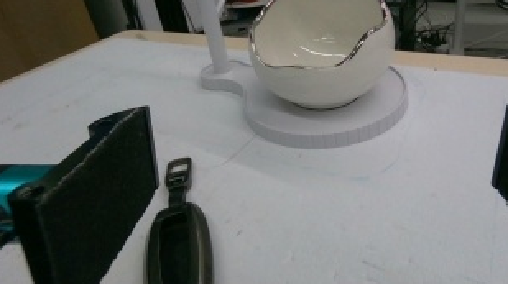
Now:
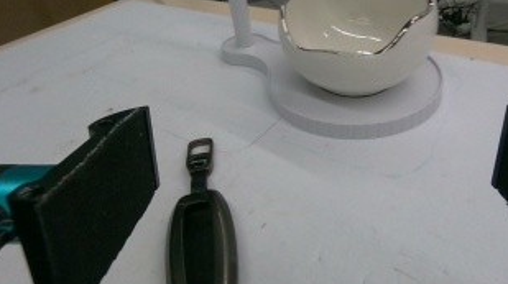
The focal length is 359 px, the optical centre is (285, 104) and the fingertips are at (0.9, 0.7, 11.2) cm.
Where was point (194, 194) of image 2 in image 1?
[173, 207]
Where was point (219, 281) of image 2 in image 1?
out of view
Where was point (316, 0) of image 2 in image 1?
[284, 24]
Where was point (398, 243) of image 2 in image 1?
[366, 238]
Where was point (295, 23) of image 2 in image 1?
[266, 46]
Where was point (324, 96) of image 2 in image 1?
[296, 110]
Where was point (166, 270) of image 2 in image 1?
[144, 280]
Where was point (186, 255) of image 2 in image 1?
[163, 264]
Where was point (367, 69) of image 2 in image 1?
[331, 81]
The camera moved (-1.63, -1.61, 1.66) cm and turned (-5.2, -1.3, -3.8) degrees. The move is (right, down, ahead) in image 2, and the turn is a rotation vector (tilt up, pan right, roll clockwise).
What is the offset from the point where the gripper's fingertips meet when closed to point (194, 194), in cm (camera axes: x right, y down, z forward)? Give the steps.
Same point in image 1: (173, 207)
Lens distortion: small
With the camera's turn undone = (173, 207) rotated by (5.2, 1.3, 3.8) degrees = (179, 165)
Shift in y = 165 - 194 = -29 px
Pixels from centre = 165 - 104 = 61 px
Depth = (focal length * move down - pixels from centre * move ahead) / shift = (359 * (-1.61) - 61 * 1.66) / (-29) = (-577.99 - 101.26) / (-29) = -679.25 / (-29) = 23.4 cm
Right of the camera = (x - centre x) * depth / focal length = (194 - 285) * 23.4 / 359 = -5.9 cm
Down from the camera = (y - centre y) * depth / focal length = (194 - 104) * 23.4 / 359 = 5.9 cm
From the fingertips = (right, down, depth) - fingertips = (-5.9, 5.9, 23.4) - (0.9, 0.7, 11.2) = (-6.8, 5.2, 12.2) cm
Between the fingers? no
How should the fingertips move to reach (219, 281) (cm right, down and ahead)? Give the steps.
Same point in image 1: out of view, so can't triangulate
Estimated depth ≈ 19.0 cm
Right of the camera = (x - centre x) * depth / focal length = (219 - 285) * 19.0 / 359 = -3.5 cm
Down from the camera = (y - centre y) * depth / focal length = (281 - 104) * 19.0 / 359 = 9.4 cm
From the fingertips = (right, down, depth) - fingertips = (-3.5, 9.4, 19.0) - (0.9, 0.7, 11.2) = (-4.4, 8.7, 7.8) cm
Between the fingers? no
